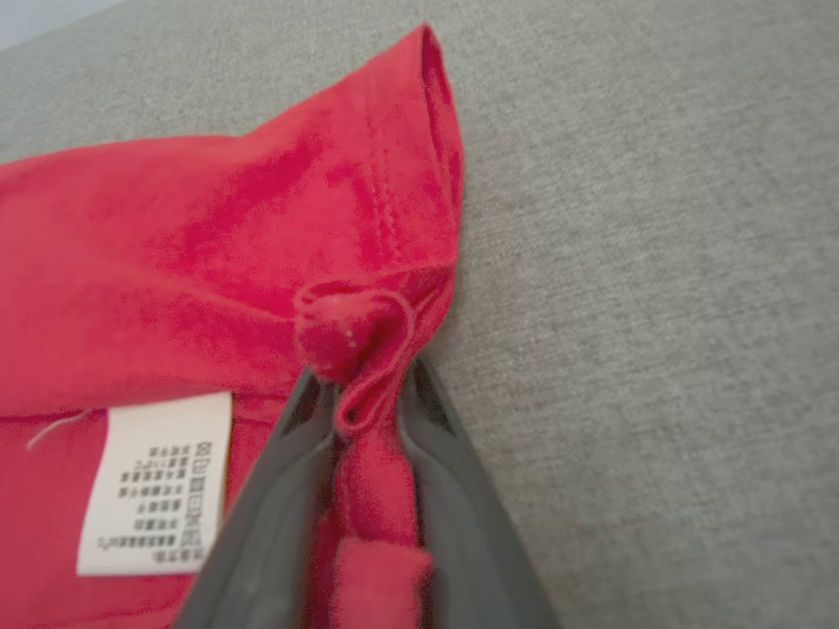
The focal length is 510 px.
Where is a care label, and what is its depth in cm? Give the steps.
Pixel: (155, 502)
Edges: (145, 573), (164, 401)
Size in the image = sqrt((164 - 145)^2 + (573 - 401)^2) = 173 px
Actual size: about 3.2 cm
Distance = focal length * actual size / size in the image = 510 * 3.2 / 173 = 9.4 cm
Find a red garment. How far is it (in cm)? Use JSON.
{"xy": [57, 285], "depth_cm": 11.7}
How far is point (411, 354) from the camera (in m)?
0.091
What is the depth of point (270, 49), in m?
0.178
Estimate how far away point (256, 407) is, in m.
0.100
